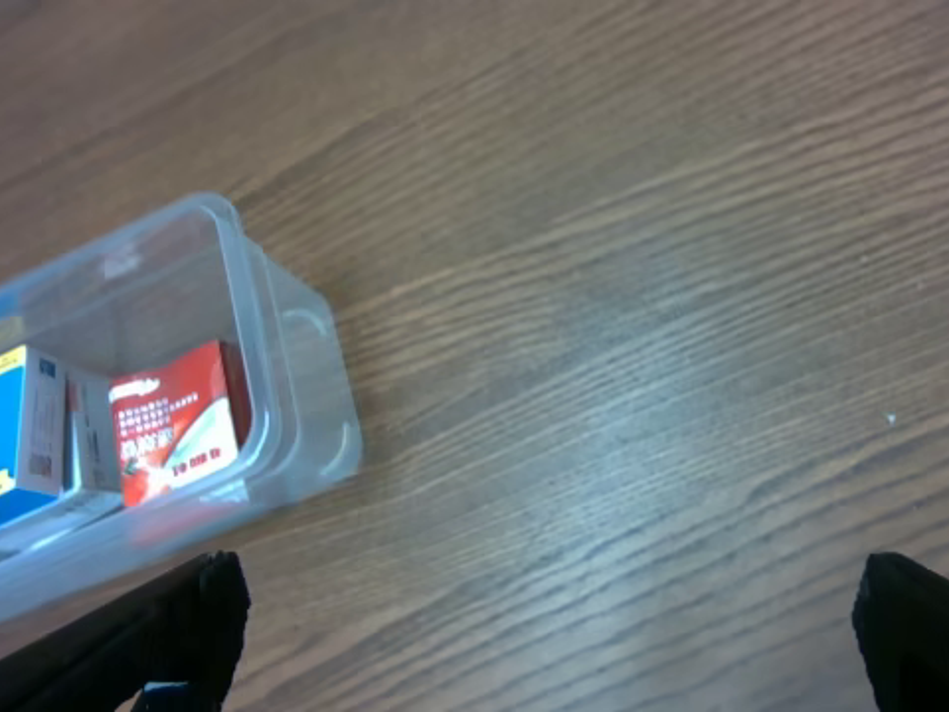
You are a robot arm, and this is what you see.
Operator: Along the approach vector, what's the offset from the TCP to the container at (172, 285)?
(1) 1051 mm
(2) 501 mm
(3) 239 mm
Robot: (3)
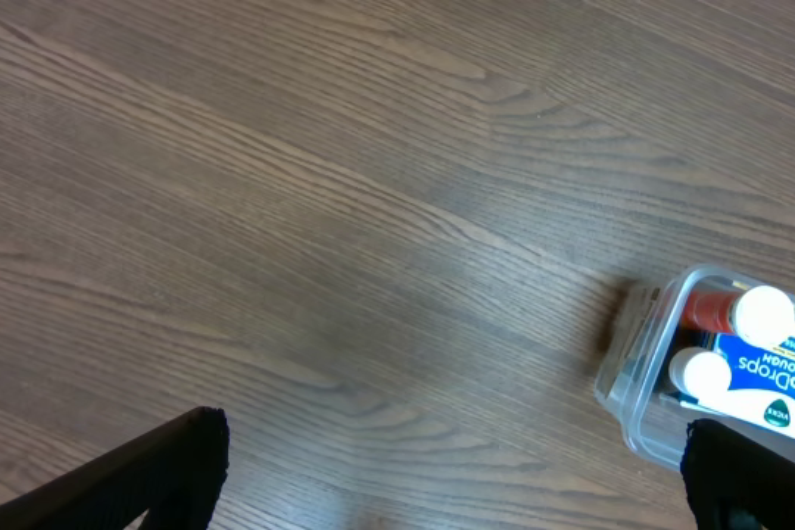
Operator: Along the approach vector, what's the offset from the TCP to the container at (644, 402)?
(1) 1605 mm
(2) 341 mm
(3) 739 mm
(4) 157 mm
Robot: (4)
